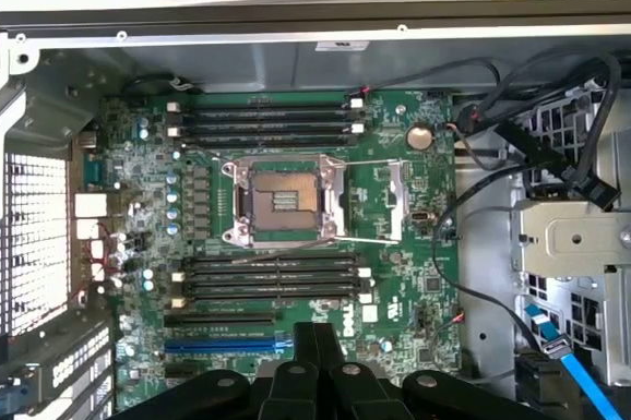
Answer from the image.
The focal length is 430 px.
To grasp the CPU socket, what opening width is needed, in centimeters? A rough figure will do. 9
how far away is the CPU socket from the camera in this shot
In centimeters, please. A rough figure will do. 36
